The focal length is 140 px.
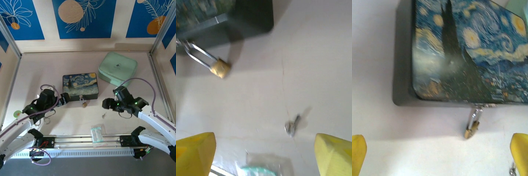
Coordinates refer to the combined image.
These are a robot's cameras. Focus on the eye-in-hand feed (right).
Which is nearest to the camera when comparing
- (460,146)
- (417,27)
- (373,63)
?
(417,27)

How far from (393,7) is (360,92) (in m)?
0.16

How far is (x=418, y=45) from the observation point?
0.508ft

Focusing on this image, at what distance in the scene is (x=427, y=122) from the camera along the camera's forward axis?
23.5 centimetres

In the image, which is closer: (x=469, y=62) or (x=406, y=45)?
(x=406, y=45)

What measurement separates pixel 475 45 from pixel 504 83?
2.88 inches

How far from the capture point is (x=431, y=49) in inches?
6.39

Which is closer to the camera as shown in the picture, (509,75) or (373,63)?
(373,63)

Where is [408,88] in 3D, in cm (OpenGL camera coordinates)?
(-3.1, 0.0, -14.4)

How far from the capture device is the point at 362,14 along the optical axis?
0.21 m

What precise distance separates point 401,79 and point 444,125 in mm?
121

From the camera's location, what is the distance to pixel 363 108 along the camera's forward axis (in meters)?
0.19

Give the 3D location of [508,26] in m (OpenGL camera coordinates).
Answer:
(0.124, 0.111, -0.261)

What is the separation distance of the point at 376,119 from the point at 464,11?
0.20 m

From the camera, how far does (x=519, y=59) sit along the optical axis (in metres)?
0.26

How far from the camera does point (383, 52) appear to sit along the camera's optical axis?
21.9 cm

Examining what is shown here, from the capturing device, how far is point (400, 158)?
0.20 m

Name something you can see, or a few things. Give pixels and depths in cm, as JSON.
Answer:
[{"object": "padlock", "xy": [472, 128], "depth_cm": 24.9}]
